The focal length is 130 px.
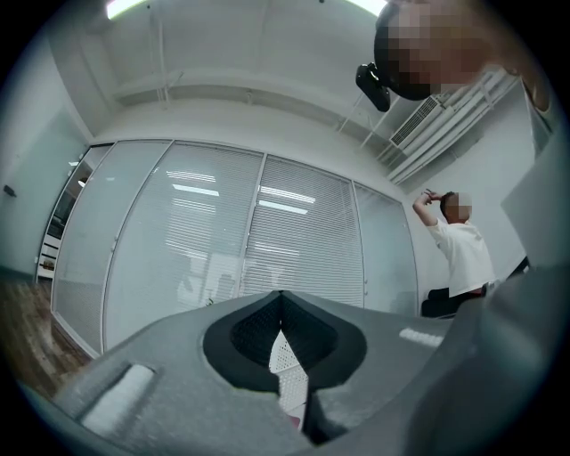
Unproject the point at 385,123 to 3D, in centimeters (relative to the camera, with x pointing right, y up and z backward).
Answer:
(172.6, 178.3, -164.2)

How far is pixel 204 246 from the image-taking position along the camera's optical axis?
2.914ft

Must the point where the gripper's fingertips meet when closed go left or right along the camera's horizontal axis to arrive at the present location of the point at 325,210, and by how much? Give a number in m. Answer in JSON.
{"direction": "right", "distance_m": 0.397}

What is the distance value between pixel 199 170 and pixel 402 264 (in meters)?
2.520

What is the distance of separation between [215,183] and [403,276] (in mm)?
2319

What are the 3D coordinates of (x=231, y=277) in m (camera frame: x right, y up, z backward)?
(-0.373, -0.353, -0.864)

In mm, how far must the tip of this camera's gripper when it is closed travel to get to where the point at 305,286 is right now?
970

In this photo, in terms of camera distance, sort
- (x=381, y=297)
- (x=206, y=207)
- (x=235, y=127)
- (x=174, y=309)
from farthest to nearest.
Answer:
(x=235, y=127) > (x=381, y=297) > (x=206, y=207) > (x=174, y=309)

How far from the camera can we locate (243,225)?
1.026 meters

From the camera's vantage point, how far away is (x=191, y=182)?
103.4 centimetres

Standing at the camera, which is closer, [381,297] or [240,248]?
[240,248]

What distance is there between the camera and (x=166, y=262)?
0.763m

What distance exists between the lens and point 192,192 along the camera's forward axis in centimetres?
100.5

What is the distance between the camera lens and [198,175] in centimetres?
107.3

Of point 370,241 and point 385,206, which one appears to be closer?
point 370,241

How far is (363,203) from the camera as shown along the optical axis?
4.960 ft

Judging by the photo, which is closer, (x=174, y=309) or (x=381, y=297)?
(x=174, y=309)

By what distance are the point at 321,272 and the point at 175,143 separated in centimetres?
205.1

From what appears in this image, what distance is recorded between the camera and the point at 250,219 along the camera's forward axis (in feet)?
3.460

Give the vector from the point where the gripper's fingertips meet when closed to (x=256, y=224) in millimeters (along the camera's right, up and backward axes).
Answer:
(-239, 68, -950)

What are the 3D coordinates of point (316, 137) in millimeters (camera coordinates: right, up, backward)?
(480, 1350, -1786)

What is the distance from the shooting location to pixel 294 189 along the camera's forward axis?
1.300m

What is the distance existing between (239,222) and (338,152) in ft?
5.785

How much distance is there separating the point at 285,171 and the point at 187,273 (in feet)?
4.203

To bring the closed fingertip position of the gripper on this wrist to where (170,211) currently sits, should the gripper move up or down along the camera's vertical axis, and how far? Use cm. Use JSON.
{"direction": "up", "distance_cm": 17.6}

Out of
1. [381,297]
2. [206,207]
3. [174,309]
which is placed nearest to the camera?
[174,309]

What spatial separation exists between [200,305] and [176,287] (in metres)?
0.210
